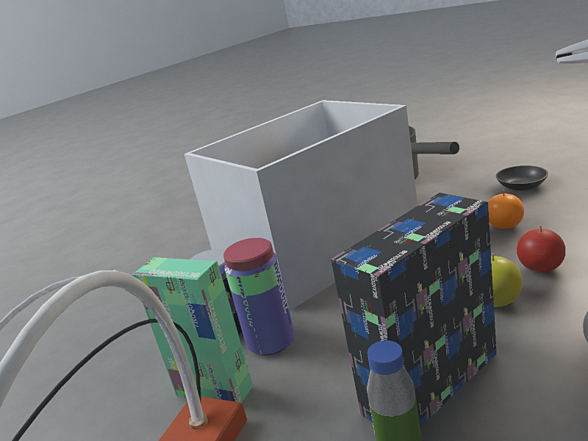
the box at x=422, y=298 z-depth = 520 mm
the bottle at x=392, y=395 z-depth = 474 mm
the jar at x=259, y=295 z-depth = 679 mm
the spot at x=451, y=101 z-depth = 1680 mm
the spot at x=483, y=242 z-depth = 572 mm
